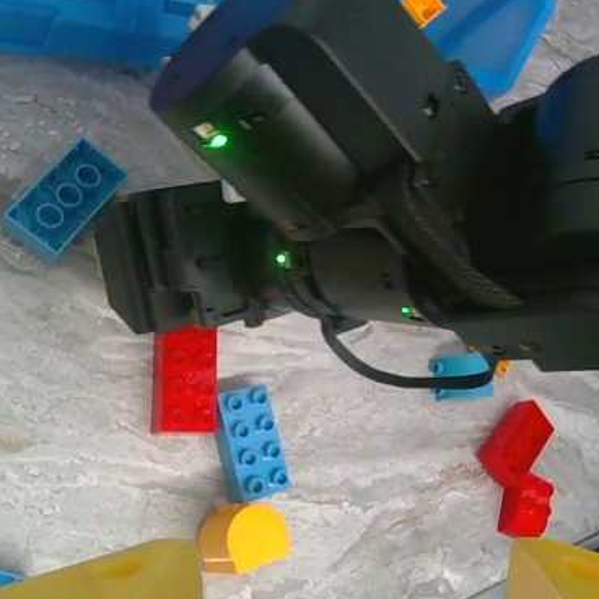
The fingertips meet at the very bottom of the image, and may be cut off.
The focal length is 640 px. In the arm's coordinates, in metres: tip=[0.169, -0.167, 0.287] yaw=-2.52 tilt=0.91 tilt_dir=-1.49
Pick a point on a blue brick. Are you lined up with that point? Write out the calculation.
Blue brick: pixel (253, 441)
Where the gripper would land if it went straight down: (49, 541)
Offset right in the picture ≈ 0.099 m
Offset up in the picture ≈ 0.054 m
Picture right, in the arm's axes = (cos(yaw), sin(yaw)) = (cos(-2.52), sin(-2.52)) = (-0.813, -0.582)
Picture up, in the arm's axes = (-sin(yaw), cos(yaw)) = (0.582, -0.813)
Move = offset right * picture right + offset up * picture up = 0.099 * (-0.813, -0.582) + 0.054 * (0.582, -0.813) = (-0.049, -0.102) m
Goal = tip + move = (0.169, -0.167) + (-0.049, -0.102) = (0.120, -0.269) m
Distance to move = sqrt((-0.049)^2 + (-0.102)^2) = 0.113 m
Lined up (within 0.02 m)? 0.113 >= 0.02, so no
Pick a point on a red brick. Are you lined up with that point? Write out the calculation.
Red brick: pixel (183, 378)
Where the gripper would land if it went straight down: (49, 541)
Offset right in the picture ≈ 0.055 m
Offset up in the picture ≈ 0.086 m
Picture right, in the arm's axes = (cos(yaw), sin(yaw)) = (cos(-2.52), sin(-2.52)) = (-0.813, -0.582)
Picture up, in the arm's axes = (-sin(yaw), cos(yaw)) = (0.582, -0.813)
Move = offset right * picture right + offset up * picture up = 0.055 * (-0.813, -0.582) + 0.086 * (0.582, -0.813) = (0.005, -0.102) m
Goal = tip + move = (0.169, -0.167) + (0.005, -0.102) = (0.174, -0.269) m
Distance to move = sqrt(0.005^2 + (-0.102)^2) = 0.102 m
Lined up (within 0.02 m)? 0.102 >= 0.02, so no
